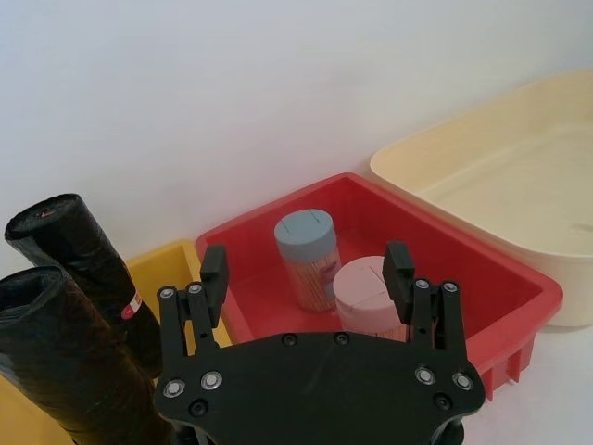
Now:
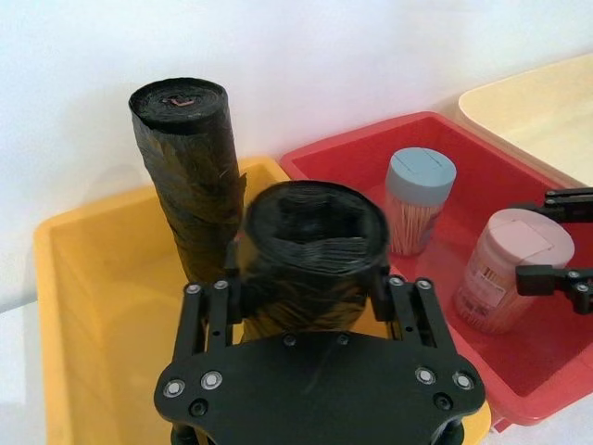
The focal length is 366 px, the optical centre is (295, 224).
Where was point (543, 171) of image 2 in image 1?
[428, 211]
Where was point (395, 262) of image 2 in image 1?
[310, 319]
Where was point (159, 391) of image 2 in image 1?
on the gripper
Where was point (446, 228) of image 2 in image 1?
hidden
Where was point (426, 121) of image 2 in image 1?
[340, 183]
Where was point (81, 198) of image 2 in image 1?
hidden
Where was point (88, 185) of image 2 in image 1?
hidden
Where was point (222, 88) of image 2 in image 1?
[78, 199]
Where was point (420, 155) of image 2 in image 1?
[304, 217]
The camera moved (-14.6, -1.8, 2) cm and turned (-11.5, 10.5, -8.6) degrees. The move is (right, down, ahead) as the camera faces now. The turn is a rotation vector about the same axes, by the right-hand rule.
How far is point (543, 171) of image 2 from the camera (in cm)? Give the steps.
In image 1: (428, 211)
Lens distortion: small
With the camera's turn undone = (428, 211) rotated by (11.5, -10.5, 8.6) degrees = (364, 153)
Disparity in x = 364 − 543 = -179 px
Pixels from centre = 364 − 295 = 69 px
Depth = (focal length × move right − pixels from centre × move ahead) ÷ disparity = (366 × (-14.6) − 69 × 2) ÷ (-179) = (-5343.6 − 138) ÷ (-179) = -5481.6 ÷ (-179) = 30.6 cm
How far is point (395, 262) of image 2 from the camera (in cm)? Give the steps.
In image 1: (310, 319)
Lens distortion: small
With the camera's turn undone = (310, 319) rotated by (11.5, -10.5, 8.6) degrees = (234, 240)
Disparity in x = 234 − 395 = -161 px
Pixels from centre = 234 − 295 = -61 px
Depth = (focal length × move right − pixels from centre × move ahead) ÷ disparity = (366 × (-14.6) − (-61) × 2) ÷ (-161) = (-5343.6 − (-122)) ÷ (-161) = -5221.6 ÷ (-161) = 32.4 cm
